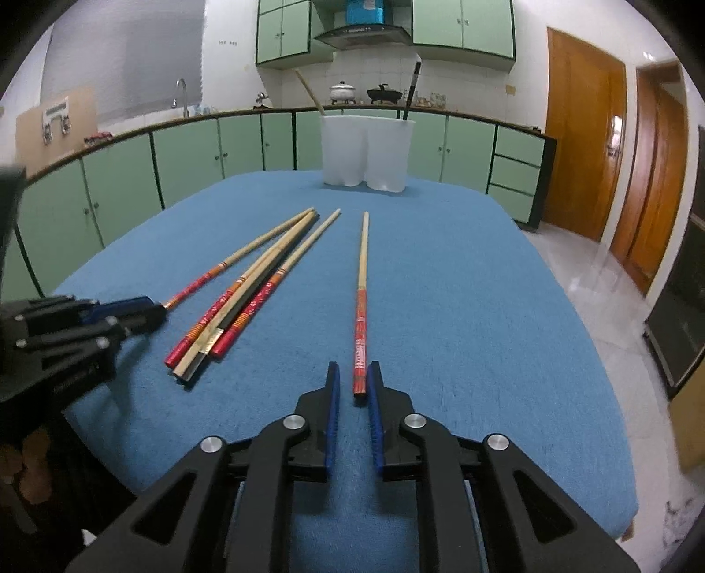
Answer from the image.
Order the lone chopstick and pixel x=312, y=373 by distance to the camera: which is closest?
pixel x=312, y=373
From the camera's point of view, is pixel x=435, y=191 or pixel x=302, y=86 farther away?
pixel x=302, y=86
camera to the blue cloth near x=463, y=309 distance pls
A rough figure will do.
177mm
